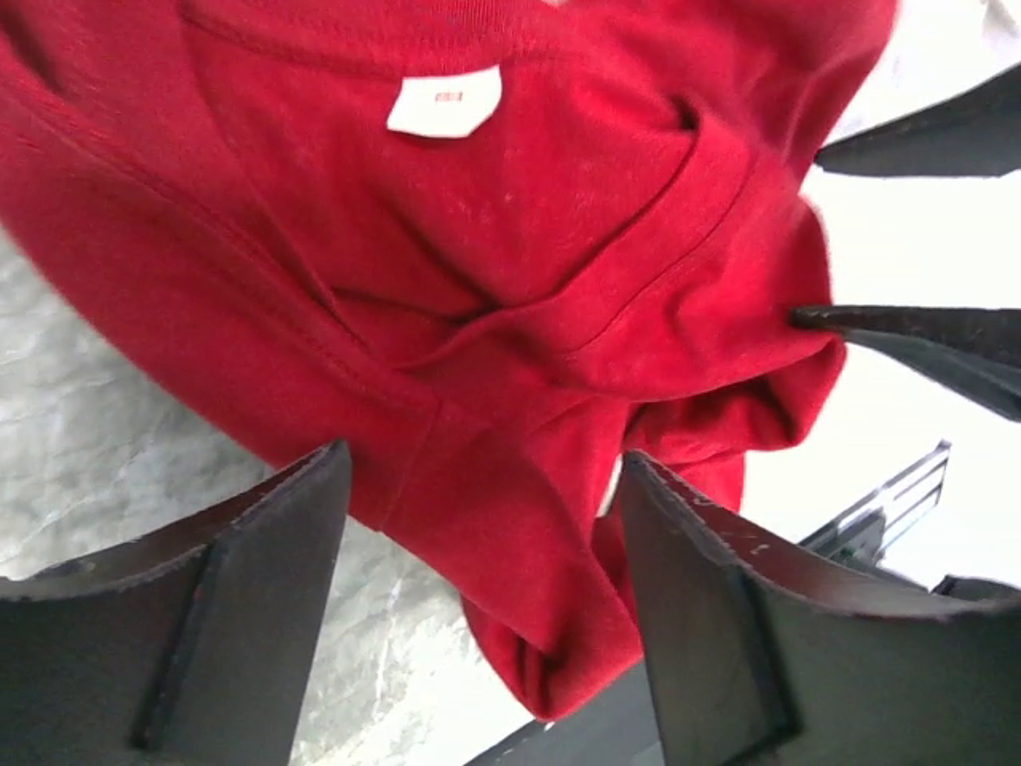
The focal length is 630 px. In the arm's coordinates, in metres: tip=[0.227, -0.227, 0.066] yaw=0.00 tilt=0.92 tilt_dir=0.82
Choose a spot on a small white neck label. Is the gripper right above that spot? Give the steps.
Small white neck label: at (444, 102)
Where the gripper would land: (429, 437)
Offset right in the image ≈ 0.007 m
Offset up in the image ≈ 0.083 m
Image right, in the arm's axes = (cos(yaw), sin(yaw)) = (cos(0.00), sin(0.00)) = (1.000, 0.000)
Image up, in the arm's axes = (-sin(yaw), cos(yaw)) = (0.000, 1.000)
Move = offset right × image right + offset up × image up = 0.007 × (1.000, 0.000) + 0.083 × (0.000, 1.000) = (0.007, 0.083) m
New position = tip + move = (0.227, -0.227) + (0.007, 0.083) = (0.234, -0.144) m
Length of the move = √(0.007² + 0.083²) = 0.083 m
Lined up (within 0.02 m)? 0.083 ≥ 0.02, so no
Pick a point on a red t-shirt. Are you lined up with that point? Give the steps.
Red t-shirt: at (525, 288)
Where the gripper would land: (429, 437)
Offset right in the image ≈ 0.027 m
Offset up in the image ≈ 0.039 m
Image right, in the arm's axes = (cos(yaw), sin(yaw)) = (cos(0.00), sin(0.00)) = (1.000, 0.000)
Image up, in the arm's axes = (-sin(yaw), cos(yaw)) = (0.000, 1.000)
Move = offset right × image right + offset up × image up = 0.027 × (1.000, 0.000) + 0.039 × (0.000, 1.000) = (0.027, 0.039) m
New position = tip + move = (0.227, -0.227) + (0.027, 0.039) = (0.254, -0.188) m
Length of the move = √(0.027² + 0.039²) = 0.047 m
Lined up (within 0.02 m)? 0.047 ≥ 0.02, so no
